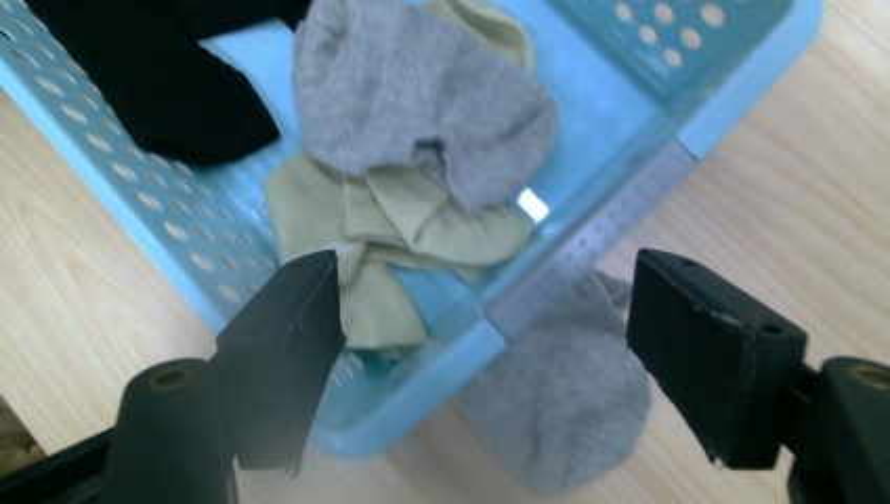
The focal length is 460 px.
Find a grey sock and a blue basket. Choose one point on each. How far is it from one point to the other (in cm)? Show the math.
Grey sock: at (416, 99), depth: about 20.7 cm
Blue basket: at (655, 68), depth: about 20.9 cm
Difference across the image: about 11.1 cm
Depth difference = 20.9 - 20.7 = 0.2 cm
Total distance = sqrt(difference across the image^2 + depth difference^2) = sqrt(11.1^2 + 0.2^2) = 11.1 cm
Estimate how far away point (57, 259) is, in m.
0.24
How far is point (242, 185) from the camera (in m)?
0.23
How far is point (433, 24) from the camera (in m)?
0.21
